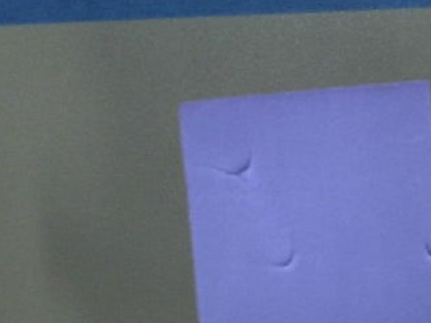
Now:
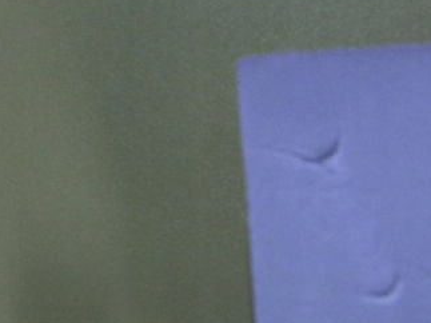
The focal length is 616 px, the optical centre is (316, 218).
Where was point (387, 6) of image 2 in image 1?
[304, 47]
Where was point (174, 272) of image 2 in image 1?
[144, 260]
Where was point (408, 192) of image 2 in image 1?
[299, 193]
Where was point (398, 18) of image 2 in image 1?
[313, 56]
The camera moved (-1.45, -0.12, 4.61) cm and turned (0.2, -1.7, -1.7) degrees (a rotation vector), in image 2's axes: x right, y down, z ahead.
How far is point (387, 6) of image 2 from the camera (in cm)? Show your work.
In image 1: (304, 47)
Lens distortion: small
With the camera's turn undone = (304, 47) rotated by (-0.2, 1.7, 1.7) degrees = (327, 49)
Parallax in x = 327 - 387 = -60 px
Pixels from centre = 327 - 316 = 11 px
Depth = (focal length * move right - pixels from centre * move ahead) / parallax = (616 * (-1.45) - 11 * 4.61) / (-60) = (-893.2 - 50.71) / (-60) = -943.91 / (-60) = 15.7 cm
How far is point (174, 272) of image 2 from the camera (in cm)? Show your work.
In image 1: (144, 260)
Lens distortion: small
With the camera's turn undone = (144, 260) rotated by (-0.2, 1.7, 1.7) degrees = (162, 257)
Parallax in y = 257 - 272 = -15 px
Pixels from centre = 257 - 218 = 39 px
Depth = (focal length * move down - pixels from centre * move ahead) / parallax = (616 * (-0.12) - 39 * 4.61) / (-15) = (-73.92 - 179.79) / (-15) = -253.71 / (-15) = 16.9 cm
